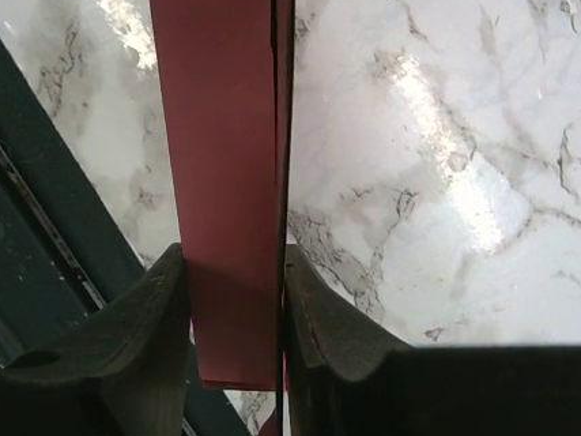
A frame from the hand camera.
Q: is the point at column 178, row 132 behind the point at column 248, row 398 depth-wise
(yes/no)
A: no
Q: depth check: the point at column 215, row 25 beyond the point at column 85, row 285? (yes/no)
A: no
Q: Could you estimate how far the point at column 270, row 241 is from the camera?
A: ~12 centimetres
